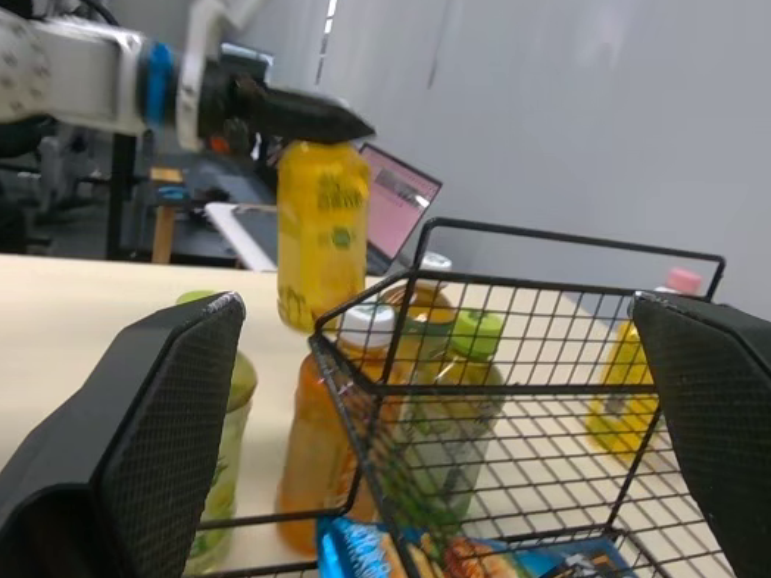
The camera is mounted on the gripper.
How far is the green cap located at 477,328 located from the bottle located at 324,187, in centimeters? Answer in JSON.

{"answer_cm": 11.8}

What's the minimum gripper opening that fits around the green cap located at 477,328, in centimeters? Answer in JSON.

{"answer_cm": 2.8}

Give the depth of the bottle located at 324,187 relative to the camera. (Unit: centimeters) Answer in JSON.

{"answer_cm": 32.4}

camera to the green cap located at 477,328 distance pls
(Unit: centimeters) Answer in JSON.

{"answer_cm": 33.0}

